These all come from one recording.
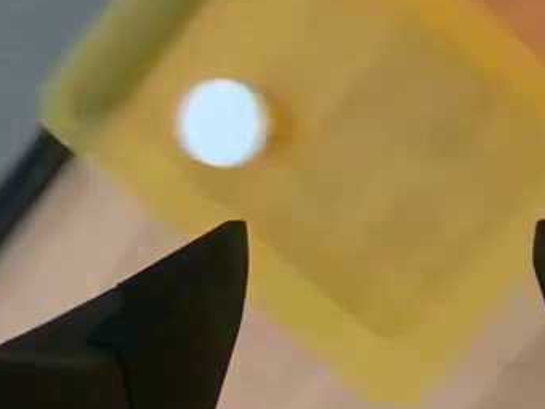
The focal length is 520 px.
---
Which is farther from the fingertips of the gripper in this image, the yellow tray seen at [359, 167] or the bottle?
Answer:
the yellow tray
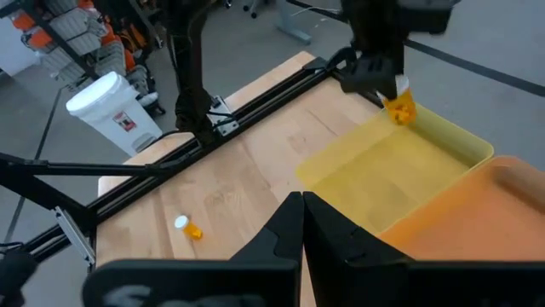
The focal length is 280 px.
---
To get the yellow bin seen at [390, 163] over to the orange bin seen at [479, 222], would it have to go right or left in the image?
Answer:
right
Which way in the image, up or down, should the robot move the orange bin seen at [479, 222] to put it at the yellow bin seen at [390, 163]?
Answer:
up
